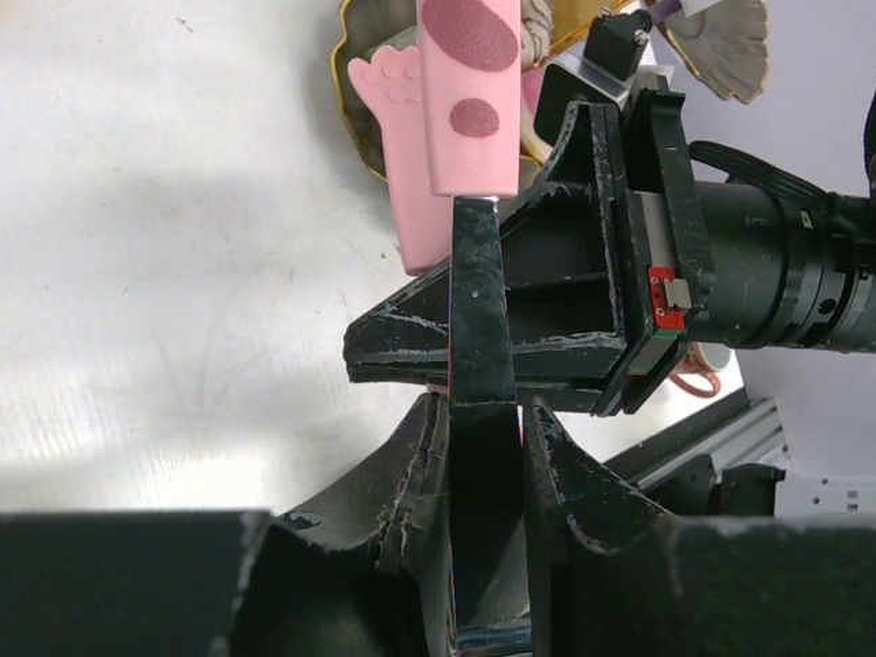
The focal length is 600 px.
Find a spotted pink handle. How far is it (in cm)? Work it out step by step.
Position in the image: (470, 28)
Edge pixels: (424, 97), (519, 97)
Size in the image = 519 - 424 = 95 px
Physical size ≈ 2.4 cm
Depth = focal length * physical size / size in the image = 600 * 2.4 / 95 = 15.2 cm
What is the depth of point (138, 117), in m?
0.37
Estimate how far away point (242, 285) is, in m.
0.40
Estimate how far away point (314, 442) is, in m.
0.41
